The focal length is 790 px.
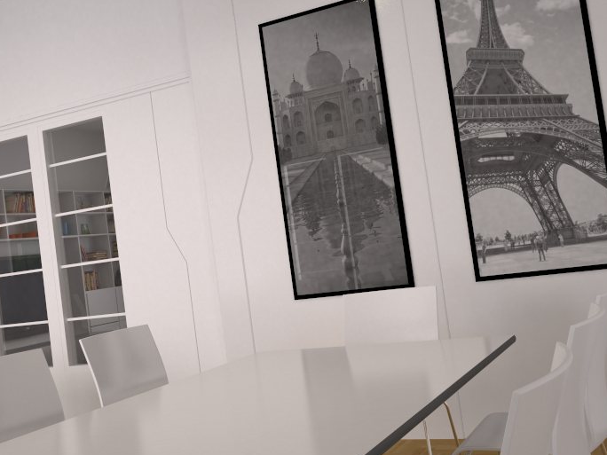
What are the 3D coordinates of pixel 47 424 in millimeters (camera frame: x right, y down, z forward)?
(-972, 748, 2957)

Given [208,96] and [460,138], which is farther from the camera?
[208,96]

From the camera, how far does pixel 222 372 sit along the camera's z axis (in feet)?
10.6

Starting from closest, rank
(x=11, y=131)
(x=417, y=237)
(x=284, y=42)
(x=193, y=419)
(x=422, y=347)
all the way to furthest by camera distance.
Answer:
(x=193, y=419), (x=422, y=347), (x=417, y=237), (x=284, y=42), (x=11, y=131)

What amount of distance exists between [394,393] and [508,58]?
2.62 m

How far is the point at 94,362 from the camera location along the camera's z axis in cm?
329

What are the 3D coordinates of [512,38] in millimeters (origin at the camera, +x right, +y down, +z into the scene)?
(1143, -1037, 4356)

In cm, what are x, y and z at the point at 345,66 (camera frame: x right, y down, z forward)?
(25, -98, 477)

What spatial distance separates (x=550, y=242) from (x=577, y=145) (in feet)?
1.76

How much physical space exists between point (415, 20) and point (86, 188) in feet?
9.23

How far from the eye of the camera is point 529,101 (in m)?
4.33

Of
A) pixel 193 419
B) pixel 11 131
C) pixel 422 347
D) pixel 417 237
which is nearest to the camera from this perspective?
pixel 193 419

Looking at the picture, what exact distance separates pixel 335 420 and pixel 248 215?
3121mm

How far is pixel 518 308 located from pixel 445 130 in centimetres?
107

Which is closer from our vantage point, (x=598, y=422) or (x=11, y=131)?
(x=598, y=422)

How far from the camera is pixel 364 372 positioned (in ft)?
9.13

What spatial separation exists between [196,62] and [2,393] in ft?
9.75

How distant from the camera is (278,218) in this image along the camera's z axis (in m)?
5.01

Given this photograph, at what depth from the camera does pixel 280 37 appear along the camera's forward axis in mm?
4952

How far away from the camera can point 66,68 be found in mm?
5924

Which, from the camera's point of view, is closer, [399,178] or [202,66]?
[399,178]

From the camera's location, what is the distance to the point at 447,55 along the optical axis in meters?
4.52

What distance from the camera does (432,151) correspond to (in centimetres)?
458
